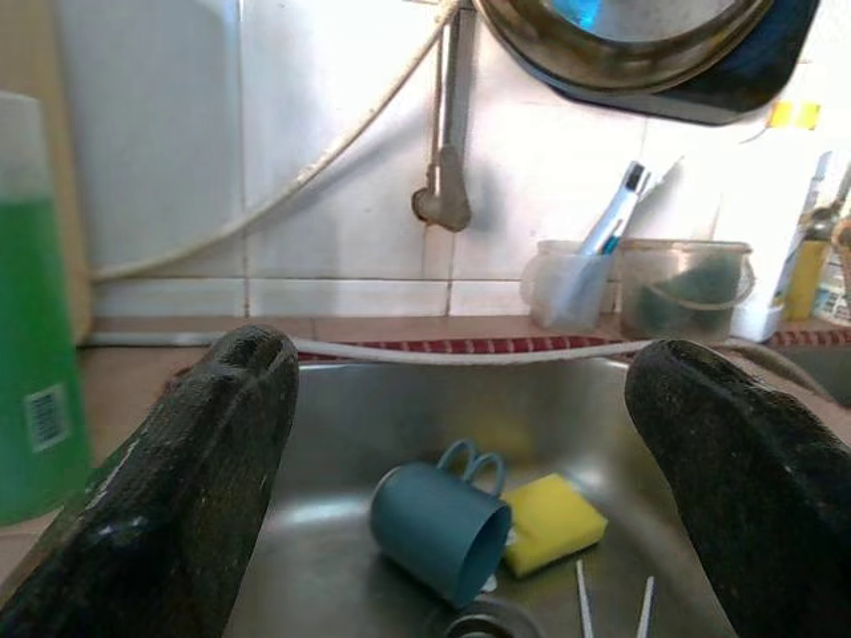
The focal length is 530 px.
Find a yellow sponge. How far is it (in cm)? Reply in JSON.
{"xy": [556, 524], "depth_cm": 45.4}
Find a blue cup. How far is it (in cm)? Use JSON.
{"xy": [442, 528], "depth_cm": 38.3}
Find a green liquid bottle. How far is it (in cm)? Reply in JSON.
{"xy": [45, 457], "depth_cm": 22.8}
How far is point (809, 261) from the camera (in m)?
0.60
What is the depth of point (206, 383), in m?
0.07
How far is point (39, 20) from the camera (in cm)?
32.1
